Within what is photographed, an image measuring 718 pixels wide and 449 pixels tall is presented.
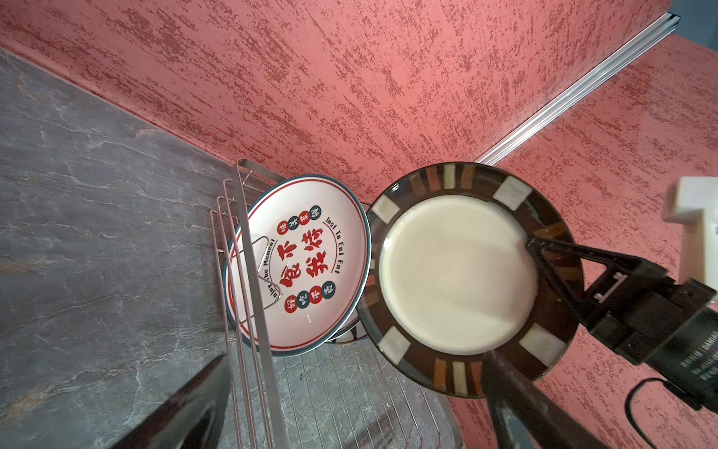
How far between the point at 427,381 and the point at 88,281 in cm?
33.5

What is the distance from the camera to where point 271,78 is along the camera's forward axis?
42.5 cm

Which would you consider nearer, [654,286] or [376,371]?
[654,286]

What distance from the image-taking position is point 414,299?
28.8 cm

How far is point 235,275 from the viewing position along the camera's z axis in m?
0.318

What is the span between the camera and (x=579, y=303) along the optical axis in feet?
0.699

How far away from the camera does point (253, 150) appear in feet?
1.693

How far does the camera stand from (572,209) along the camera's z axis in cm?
66.3

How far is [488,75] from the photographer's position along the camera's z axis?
57.0 cm

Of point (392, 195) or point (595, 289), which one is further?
point (392, 195)

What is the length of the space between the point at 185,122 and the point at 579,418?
0.977 meters

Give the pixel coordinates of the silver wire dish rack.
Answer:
[249, 272]

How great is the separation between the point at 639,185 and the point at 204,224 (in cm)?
93.3

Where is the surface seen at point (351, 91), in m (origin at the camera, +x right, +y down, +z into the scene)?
(-0.009, -0.237, 0.487)

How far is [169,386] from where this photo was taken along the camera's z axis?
236 mm

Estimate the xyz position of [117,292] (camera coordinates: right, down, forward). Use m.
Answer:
(-0.232, 0.063, 0.244)

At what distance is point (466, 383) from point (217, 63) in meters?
0.510

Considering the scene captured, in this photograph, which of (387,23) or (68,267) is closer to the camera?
(68,267)
